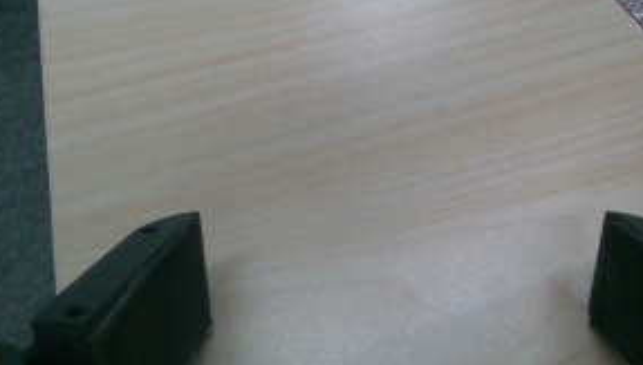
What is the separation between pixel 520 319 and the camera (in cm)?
9.7

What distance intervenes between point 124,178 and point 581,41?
13.1 cm

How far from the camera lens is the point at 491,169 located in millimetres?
117

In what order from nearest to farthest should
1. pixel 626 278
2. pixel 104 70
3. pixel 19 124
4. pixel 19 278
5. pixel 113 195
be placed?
pixel 626 278
pixel 113 195
pixel 104 70
pixel 19 278
pixel 19 124

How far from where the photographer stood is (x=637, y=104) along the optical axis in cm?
12.5

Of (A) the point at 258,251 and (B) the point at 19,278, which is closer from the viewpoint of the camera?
(A) the point at 258,251

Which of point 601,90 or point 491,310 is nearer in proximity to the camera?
point 491,310

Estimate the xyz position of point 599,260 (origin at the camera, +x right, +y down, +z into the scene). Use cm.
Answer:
(5.0, 1.4, 8.3)

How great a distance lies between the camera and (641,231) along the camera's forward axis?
0.073 metres

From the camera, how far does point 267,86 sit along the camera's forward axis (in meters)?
0.135

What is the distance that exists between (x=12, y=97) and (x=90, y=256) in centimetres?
107.4

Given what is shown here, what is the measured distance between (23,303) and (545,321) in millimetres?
863

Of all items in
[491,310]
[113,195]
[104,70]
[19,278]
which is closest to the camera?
[491,310]

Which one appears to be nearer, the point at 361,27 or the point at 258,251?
the point at 258,251

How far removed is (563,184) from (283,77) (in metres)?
0.078

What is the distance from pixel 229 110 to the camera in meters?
0.131

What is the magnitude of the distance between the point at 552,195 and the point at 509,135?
1.9 centimetres

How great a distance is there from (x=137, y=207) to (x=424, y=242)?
0.220 ft

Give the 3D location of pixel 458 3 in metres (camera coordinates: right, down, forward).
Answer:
(0.042, -0.055, 0.149)

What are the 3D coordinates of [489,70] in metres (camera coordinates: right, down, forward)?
(0.047, -0.031, 0.134)

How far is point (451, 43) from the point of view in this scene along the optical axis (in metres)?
0.140

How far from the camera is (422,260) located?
105mm

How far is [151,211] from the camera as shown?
11.6 cm
